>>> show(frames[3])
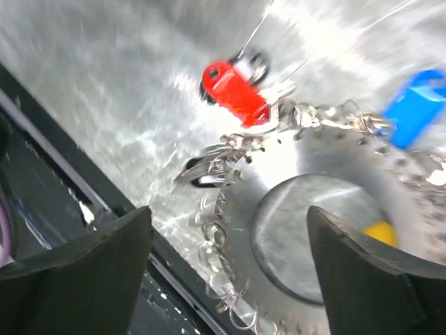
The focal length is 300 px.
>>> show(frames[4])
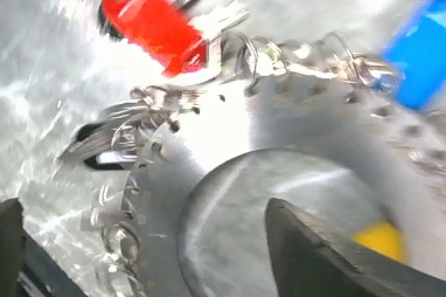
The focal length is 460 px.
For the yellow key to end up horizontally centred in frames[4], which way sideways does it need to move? left
